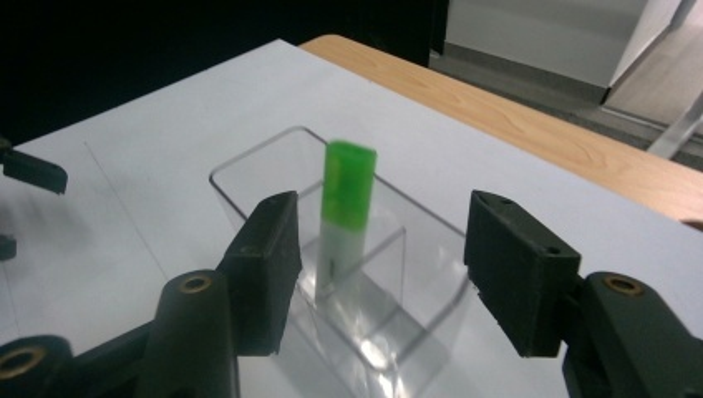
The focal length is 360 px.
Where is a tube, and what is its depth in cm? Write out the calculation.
Pixel: (349, 194)
Endpoints: (320, 215), (366, 219)
Size in pixels = √((366 - 320)² + (219 - 215)²) = 46 px
Actual size ≈ 2.3 cm
Distance from the camera = focal length × actual size / size in pixels = 360 × 2.3 / 46 = 18.0 cm
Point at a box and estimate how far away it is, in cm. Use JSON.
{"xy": [249, 169], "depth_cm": 19.6}
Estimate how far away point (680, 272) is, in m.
0.234
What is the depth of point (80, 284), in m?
0.269
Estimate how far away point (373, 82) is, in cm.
47.6
